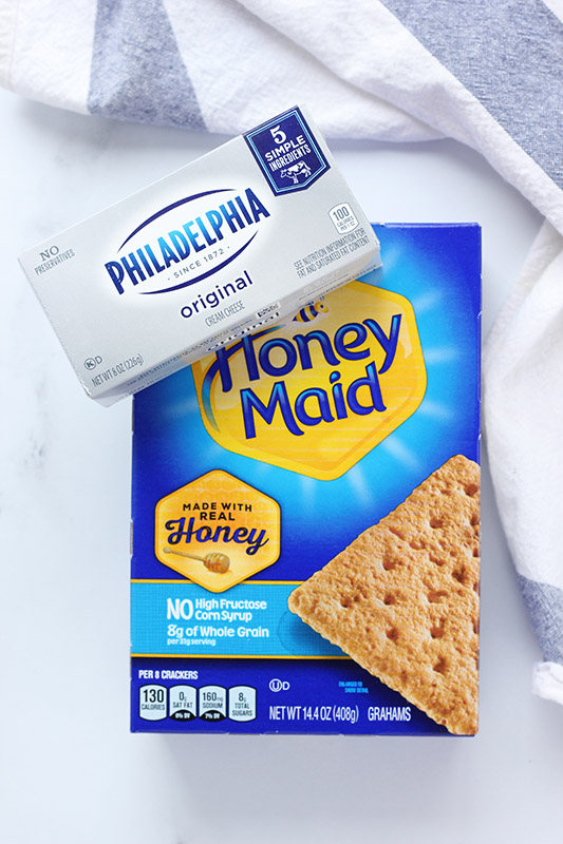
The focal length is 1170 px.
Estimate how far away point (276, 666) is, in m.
0.472
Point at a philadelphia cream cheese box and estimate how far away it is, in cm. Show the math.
Location: (201, 259)
Opposite edges: (58, 334), (343, 183)
Apparent span = sqrt((343 - 58)^2 + (334 - 183)^2) = 323 px
True span ≈ 12.1 cm
Distance from the camera = focal length * true span / apparent span = 1170 * 12.1 / 323 = 43.8 cm
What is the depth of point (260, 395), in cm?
47.2
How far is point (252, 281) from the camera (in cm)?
43.8
